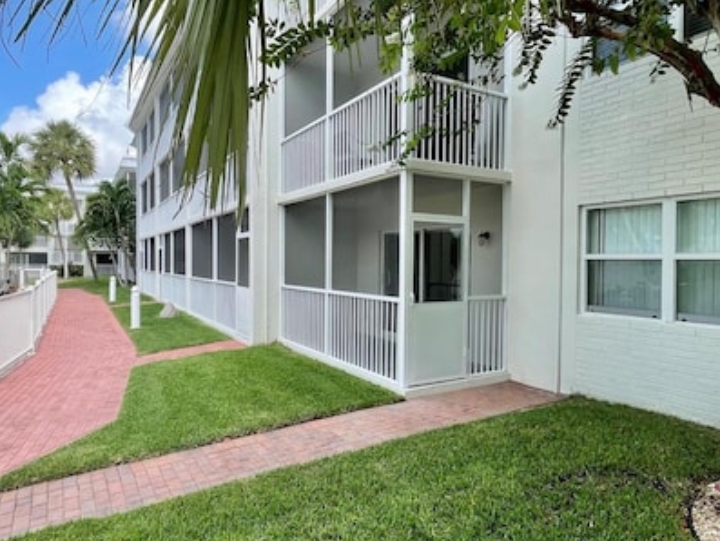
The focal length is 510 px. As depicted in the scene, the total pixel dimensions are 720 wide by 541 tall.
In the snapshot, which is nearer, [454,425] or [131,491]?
[131,491]

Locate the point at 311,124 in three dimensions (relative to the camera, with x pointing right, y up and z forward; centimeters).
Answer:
(-104, 299, 1039)

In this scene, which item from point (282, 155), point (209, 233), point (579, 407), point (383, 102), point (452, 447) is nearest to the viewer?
point (452, 447)

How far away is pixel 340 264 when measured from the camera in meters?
11.7

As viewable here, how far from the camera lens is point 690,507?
4.03 meters

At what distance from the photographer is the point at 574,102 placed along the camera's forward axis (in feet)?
24.5

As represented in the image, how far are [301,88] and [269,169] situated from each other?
80.9 inches

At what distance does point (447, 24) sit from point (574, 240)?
4.32 meters

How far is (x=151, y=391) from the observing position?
7.69 metres

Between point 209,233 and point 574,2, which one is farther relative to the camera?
point 209,233

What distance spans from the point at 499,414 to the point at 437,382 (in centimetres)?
141

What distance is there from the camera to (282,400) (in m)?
7.14

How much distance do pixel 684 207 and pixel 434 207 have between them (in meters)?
3.69

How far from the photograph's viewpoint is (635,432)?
5.69 metres

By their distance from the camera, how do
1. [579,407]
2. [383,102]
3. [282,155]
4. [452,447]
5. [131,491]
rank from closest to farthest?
[131,491], [452,447], [579,407], [383,102], [282,155]

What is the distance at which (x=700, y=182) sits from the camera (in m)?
6.17

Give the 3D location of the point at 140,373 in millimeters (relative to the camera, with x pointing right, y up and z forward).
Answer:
(-4022, -1875, 8979)

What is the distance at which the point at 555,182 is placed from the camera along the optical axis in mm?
7688

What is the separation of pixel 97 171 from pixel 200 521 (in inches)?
1869

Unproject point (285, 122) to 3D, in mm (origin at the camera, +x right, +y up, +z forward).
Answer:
(-1708, 3317, 11333)

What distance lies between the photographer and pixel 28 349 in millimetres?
10272

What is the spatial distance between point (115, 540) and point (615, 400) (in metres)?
6.29

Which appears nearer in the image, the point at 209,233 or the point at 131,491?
the point at 131,491
